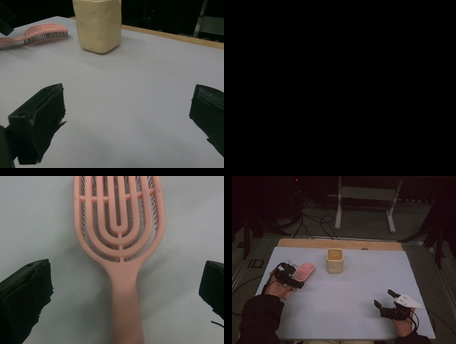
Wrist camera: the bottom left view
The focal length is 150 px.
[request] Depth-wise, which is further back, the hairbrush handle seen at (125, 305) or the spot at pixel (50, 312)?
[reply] The spot at pixel (50, 312).
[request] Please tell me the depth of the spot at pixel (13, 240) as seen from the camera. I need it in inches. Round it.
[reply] 6 in or so.
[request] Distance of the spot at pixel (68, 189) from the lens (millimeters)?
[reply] Its depth is about 170 mm.
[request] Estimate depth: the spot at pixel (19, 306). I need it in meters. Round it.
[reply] 0.06 m from the camera.
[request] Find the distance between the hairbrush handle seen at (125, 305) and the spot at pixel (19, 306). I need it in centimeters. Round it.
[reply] I'd say 7 cm.
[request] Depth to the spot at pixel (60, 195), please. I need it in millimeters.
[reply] Roughly 169 mm from the viewpoint.
